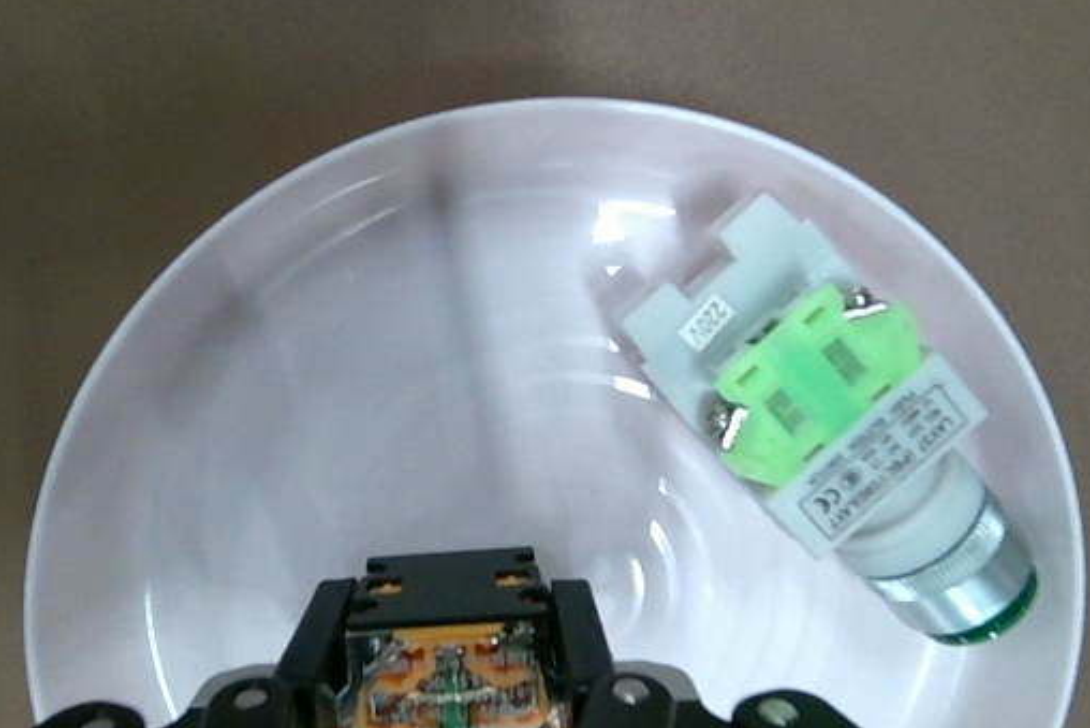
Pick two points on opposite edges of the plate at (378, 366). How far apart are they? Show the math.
Real size ≈ 16.7 cm
Edges: (86, 380), (1075, 495)
Size in the image = sqrt((1075 - 86)^2 + (495 - 380)^2) = 996 px
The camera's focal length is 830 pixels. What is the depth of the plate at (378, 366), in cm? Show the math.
Distance = focal length * real size / size in the image = 830 * 16.7 / 996 = 13.9 cm
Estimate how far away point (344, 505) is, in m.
0.15
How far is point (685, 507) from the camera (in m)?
0.16
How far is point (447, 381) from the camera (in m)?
0.15
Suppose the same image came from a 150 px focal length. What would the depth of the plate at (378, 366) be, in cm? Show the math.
Distance = focal length * real size / size in the image = 150 * 16.7 / 996 = 2.5 cm
